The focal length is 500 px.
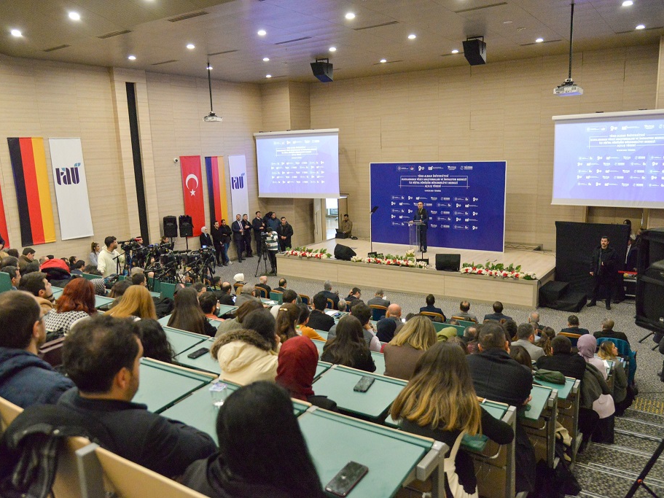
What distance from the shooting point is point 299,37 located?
354 inches

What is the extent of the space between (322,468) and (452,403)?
739 mm

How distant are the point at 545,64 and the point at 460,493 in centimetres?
1151

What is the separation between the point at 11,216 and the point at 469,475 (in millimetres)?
9835

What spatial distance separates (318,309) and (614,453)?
10.7 feet

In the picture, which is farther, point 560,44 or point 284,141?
point 284,141

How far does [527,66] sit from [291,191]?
6.64 m

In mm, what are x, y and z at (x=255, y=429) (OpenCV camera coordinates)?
(-196, 462, 1286)

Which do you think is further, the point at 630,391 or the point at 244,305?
the point at 630,391

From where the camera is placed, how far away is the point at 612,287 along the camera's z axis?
931cm

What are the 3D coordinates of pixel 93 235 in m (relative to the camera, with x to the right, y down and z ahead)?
(-5.16, -0.30, 10.84)

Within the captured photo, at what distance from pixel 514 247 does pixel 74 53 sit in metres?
10.5

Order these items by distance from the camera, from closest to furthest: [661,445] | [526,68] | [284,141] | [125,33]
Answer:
[661,445], [125,33], [526,68], [284,141]

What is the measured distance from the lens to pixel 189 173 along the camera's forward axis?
12771mm

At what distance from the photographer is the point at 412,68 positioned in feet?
41.9

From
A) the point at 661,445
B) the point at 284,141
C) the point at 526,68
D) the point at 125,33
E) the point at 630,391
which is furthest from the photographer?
the point at 284,141

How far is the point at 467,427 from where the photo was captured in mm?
2212

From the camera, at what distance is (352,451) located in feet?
6.12

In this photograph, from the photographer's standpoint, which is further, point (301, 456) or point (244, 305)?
point (244, 305)

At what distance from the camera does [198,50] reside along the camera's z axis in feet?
31.9

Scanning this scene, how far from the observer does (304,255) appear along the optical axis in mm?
11430

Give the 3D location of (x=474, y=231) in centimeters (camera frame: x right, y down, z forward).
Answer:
(341, -42, 1210)

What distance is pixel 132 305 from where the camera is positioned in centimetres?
383
